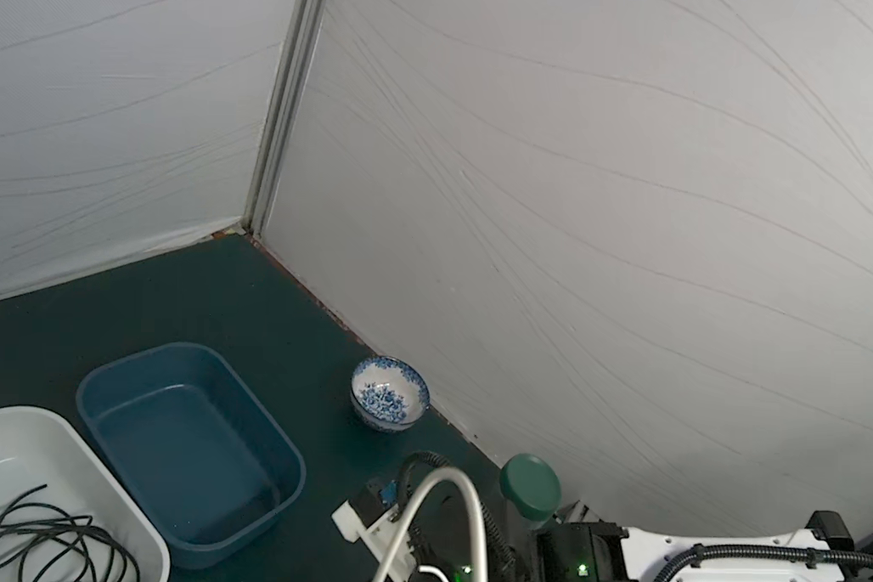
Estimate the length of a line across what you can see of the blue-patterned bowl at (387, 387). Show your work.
Actual size ≈ 11.5 cm
Edges: (358, 364), (415, 421)
Apparent size = √((415 - 358)² + (421 - 364)²) = 81 px
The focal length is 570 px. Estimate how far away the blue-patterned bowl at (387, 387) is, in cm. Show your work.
Depth = focal length · actual size / apparent size = 570 · 11.5 / 81 = 80.9 cm
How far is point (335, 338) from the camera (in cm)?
91.6
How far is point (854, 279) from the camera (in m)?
0.62
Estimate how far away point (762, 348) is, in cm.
68.4
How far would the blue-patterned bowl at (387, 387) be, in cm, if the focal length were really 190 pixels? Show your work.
Depth = focal length · actual size / apparent size = 190 · 11.5 / 81 = 27.0 cm
